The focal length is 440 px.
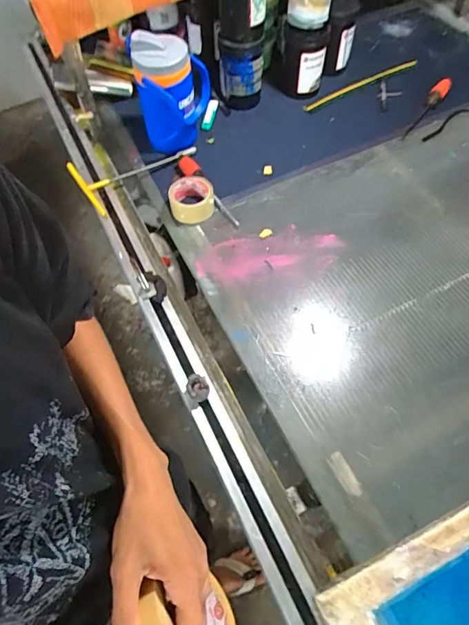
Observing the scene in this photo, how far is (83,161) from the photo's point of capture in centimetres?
105.1

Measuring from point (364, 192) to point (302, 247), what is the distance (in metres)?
0.21

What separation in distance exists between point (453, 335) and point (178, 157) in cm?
68.9

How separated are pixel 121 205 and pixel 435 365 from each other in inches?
28.13

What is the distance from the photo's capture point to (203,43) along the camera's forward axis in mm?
1119

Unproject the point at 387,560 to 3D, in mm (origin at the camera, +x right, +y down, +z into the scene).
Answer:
(182, 296, 520)

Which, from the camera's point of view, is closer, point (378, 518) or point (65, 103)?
point (378, 518)

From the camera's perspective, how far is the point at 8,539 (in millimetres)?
307

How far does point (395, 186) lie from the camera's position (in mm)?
963

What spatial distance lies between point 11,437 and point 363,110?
116.7cm

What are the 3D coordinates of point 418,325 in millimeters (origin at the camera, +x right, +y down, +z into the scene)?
(335, 23, 794)

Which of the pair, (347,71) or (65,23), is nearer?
(65,23)

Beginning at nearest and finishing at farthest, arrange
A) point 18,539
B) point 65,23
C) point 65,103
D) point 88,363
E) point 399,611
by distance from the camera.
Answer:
point 18,539 < point 88,363 < point 399,611 < point 65,23 < point 65,103

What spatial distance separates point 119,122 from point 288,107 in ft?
1.43

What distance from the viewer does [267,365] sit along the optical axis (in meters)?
0.76

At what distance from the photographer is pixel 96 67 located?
43.89 inches

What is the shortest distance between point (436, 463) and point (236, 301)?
0.43 meters

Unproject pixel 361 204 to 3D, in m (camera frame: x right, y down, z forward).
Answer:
(0.272, -0.232, 0.934)

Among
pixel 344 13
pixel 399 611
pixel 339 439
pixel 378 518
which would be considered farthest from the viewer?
pixel 344 13

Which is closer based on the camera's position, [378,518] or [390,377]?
[378,518]

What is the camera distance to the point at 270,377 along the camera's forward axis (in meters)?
0.74

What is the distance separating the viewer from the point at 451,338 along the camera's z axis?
778mm

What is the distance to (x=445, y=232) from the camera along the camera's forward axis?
0.89 metres
